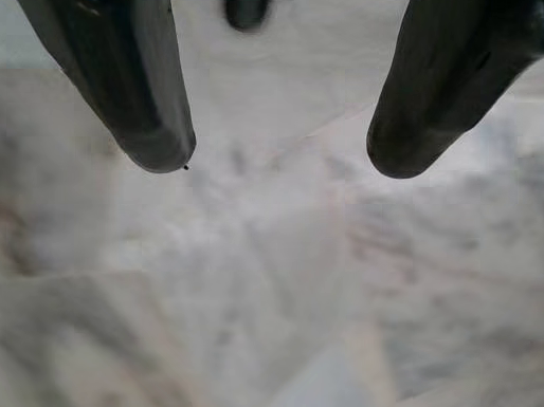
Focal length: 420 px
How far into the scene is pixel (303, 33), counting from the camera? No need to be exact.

60 cm or so.

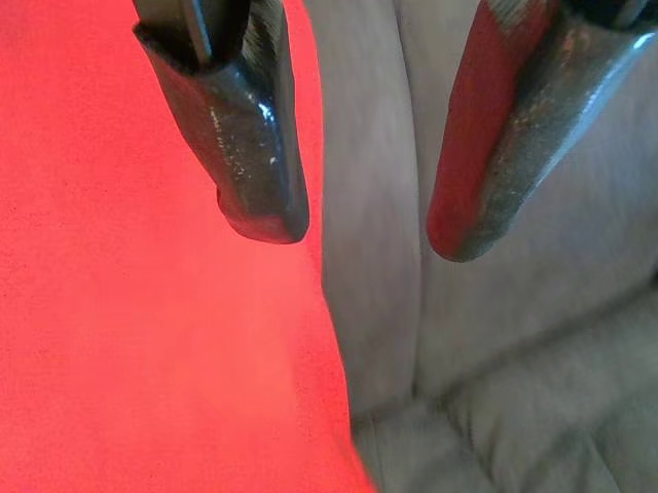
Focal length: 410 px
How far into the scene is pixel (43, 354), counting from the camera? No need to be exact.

17 cm or so.

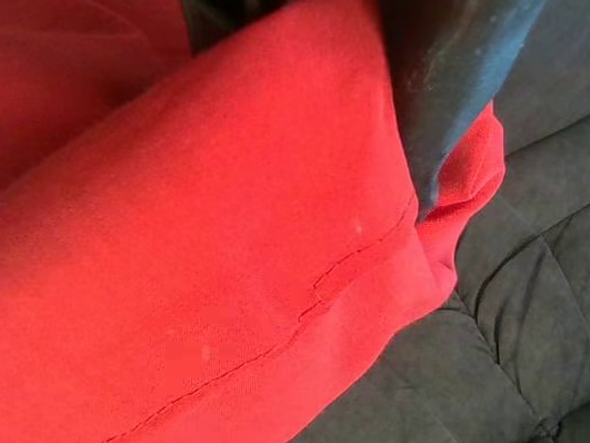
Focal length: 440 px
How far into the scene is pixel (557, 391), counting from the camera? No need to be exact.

53 cm or so.

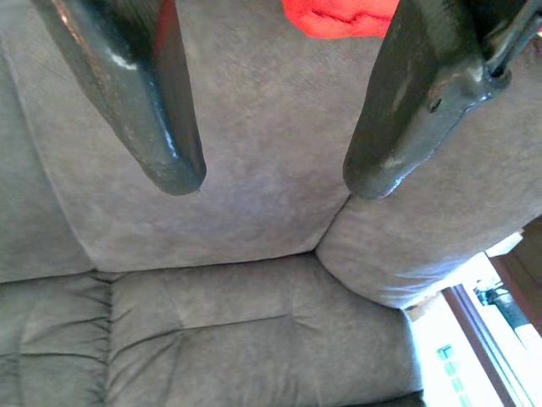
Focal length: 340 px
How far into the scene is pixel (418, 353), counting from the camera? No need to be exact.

77 cm or so.

